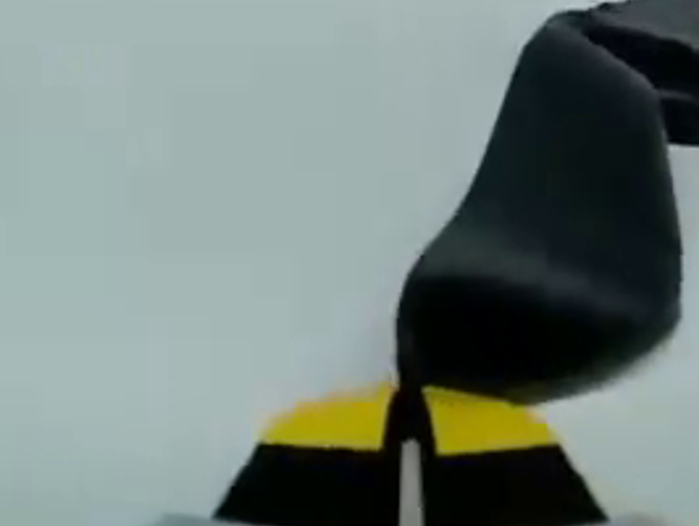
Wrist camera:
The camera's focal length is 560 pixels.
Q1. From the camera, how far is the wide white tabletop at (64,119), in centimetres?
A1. That's 22.8 centimetres.

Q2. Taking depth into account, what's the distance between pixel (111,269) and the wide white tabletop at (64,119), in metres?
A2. About 0.095 metres apart.

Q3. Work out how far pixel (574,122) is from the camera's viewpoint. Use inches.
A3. 7.8 inches from the camera.

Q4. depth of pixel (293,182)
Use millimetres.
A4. It's roughly 205 millimetres from the lens.

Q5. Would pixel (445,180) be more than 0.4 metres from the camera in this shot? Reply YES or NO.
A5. NO

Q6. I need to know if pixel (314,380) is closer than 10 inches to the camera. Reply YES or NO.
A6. YES

